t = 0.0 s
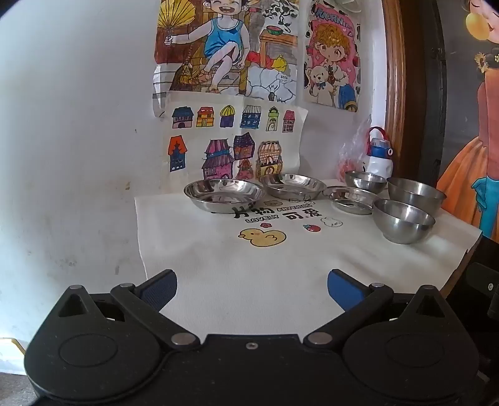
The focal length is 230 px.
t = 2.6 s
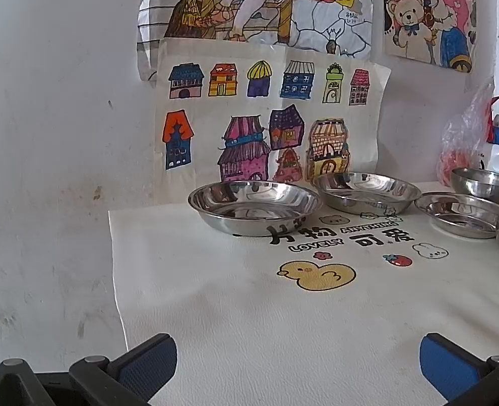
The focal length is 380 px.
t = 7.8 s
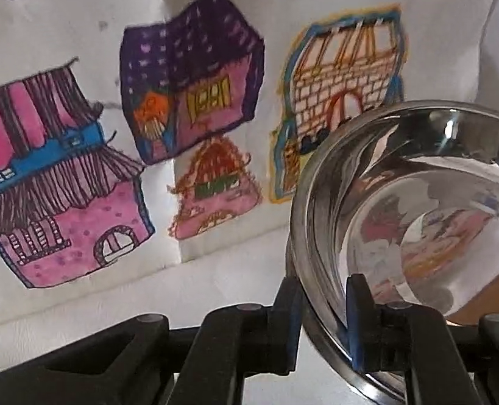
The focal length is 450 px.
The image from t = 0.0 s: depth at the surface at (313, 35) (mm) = 526
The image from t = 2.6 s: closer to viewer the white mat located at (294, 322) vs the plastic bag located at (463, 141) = white mat
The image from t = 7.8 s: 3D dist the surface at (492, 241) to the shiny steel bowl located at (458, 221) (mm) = 20
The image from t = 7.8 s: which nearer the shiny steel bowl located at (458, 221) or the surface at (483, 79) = shiny steel bowl located at (458, 221)
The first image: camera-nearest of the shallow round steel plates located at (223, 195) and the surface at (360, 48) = shallow round steel plates located at (223, 195)
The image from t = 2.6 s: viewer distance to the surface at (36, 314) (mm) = 512
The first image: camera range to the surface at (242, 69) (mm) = 489
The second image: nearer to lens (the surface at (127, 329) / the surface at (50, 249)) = surface at (127, 329)
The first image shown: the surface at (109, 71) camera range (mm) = 356
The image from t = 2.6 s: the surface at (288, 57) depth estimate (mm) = 542
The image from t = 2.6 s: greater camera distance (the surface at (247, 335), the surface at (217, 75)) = surface at (217, 75)
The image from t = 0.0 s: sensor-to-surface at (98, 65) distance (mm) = 338
